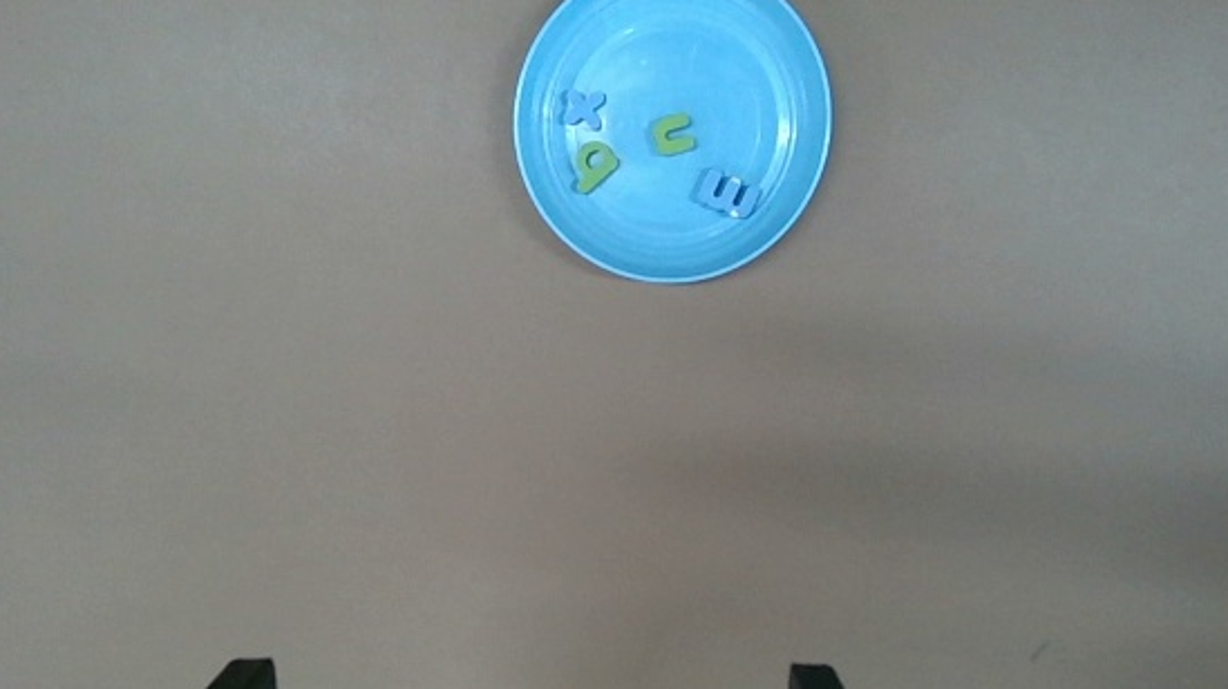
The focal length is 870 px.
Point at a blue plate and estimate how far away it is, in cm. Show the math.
Pixel: (672, 97)
Endpoints: (515, 118), (830, 118)
Span in the image = 830 - 515 = 315 px
True span: about 19.9 cm
Distance = focal length * true span / span in the image = 870 * 19.9 / 315 = 55.0 cm
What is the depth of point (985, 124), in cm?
56.4
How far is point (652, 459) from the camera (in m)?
0.618
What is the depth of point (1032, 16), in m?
0.550
